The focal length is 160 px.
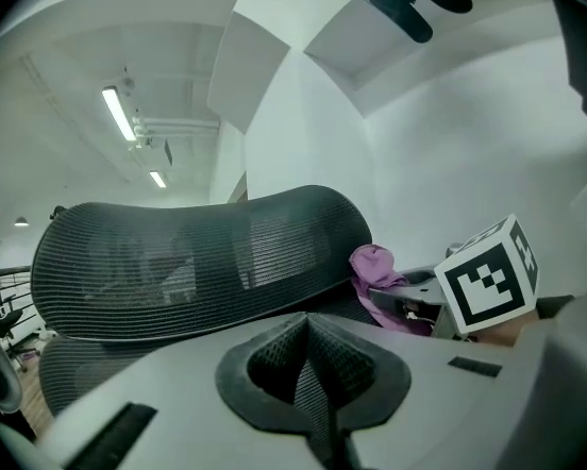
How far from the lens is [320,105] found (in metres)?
0.267

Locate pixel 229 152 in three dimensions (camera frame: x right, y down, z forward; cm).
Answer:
(-57.2, -72.3, 129.1)

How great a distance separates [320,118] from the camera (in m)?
0.266

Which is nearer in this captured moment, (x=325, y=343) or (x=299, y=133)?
(x=325, y=343)

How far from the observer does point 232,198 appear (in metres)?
1.363

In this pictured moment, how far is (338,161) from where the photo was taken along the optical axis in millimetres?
280

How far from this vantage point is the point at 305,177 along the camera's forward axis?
26.5 cm

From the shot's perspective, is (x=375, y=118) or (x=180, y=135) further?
(x=180, y=135)

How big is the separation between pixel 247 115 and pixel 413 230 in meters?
0.625

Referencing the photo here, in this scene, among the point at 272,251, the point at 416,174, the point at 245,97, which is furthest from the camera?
the point at 245,97

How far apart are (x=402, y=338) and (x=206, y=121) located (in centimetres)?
302.1

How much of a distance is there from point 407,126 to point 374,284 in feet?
1.057

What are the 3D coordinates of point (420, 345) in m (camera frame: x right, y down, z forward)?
(0.059, 0.053, 0.054)

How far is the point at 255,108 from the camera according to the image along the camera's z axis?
0.456 meters

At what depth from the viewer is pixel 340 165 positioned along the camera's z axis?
283mm

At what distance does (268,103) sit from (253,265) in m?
0.448

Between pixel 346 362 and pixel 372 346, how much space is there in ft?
0.057

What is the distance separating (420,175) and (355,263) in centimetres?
23.1

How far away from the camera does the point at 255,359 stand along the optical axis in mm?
62

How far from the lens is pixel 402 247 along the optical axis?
29.0cm

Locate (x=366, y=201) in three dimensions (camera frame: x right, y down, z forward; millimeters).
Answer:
(151, -71, 312)

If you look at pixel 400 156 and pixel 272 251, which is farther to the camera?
pixel 400 156

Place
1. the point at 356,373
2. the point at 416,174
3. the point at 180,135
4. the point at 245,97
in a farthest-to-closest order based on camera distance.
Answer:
the point at 180,135, the point at 245,97, the point at 416,174, the point at 356,373
